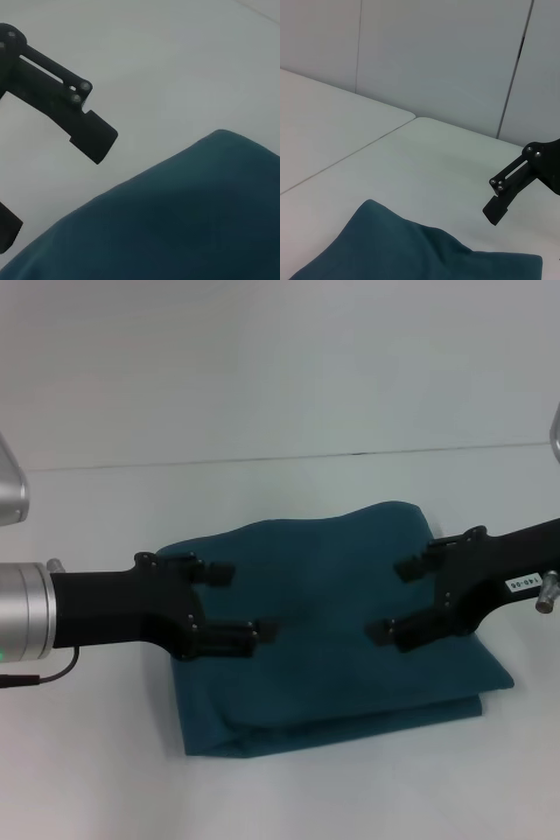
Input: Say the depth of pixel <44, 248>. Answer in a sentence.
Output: It's about 37.6 cm away.
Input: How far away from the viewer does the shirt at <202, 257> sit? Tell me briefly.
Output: Looks like 37.0 cm.
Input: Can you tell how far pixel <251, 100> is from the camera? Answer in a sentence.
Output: The camera is 48.5 cm from pixel <251, 100>.
